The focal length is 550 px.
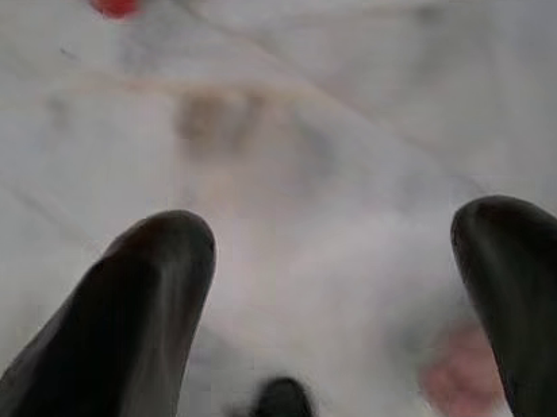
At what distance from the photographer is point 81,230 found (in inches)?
26.38

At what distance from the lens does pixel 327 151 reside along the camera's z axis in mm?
630

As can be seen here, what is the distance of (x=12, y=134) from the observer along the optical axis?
726 millimetres

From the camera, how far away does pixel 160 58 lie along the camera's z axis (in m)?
0.690

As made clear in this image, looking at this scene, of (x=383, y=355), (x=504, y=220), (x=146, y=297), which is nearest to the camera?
(x=146, y=297)

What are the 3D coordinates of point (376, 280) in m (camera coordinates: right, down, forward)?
(0.106, 0.077, 0.592)

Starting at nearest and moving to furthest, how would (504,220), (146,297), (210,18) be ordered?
(146,297), (504,220), (210,18)

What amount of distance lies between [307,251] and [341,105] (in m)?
0.173

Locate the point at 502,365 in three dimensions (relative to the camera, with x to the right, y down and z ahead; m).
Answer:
(0.035, 0.025, 0.085)

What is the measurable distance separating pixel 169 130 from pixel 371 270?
0.955 feet

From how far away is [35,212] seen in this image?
2.288ft

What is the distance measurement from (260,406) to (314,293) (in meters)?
0.133

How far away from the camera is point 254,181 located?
63.4 centimetres

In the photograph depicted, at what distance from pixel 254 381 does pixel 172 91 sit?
1.171ft

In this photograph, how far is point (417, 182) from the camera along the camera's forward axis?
614mm

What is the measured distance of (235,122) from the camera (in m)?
0.652

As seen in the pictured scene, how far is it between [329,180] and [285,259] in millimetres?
103

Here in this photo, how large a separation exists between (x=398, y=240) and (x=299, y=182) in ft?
0.418

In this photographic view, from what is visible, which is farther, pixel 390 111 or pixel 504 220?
pixel 390 111

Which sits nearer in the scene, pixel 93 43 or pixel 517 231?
pixel 517 231

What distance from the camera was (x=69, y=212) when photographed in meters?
0.681

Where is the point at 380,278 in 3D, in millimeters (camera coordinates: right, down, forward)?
(110, 76, 591)

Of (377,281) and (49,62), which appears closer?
(377,281)
